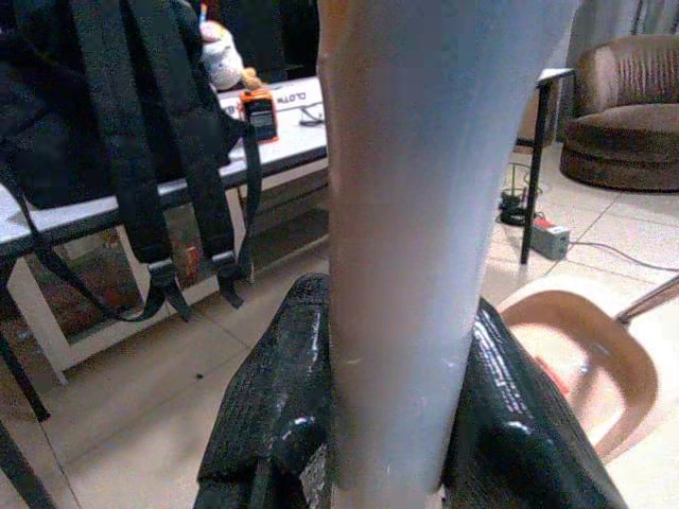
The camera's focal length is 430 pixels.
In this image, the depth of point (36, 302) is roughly 100.2 centimeters.
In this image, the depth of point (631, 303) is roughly 50.4 centimeters.
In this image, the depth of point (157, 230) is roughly 45.2 centimeters.
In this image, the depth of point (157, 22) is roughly 41.0 centimeters.
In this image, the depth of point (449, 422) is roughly 6.4 centimeters.
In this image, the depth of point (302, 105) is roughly 99.1 centimeters.
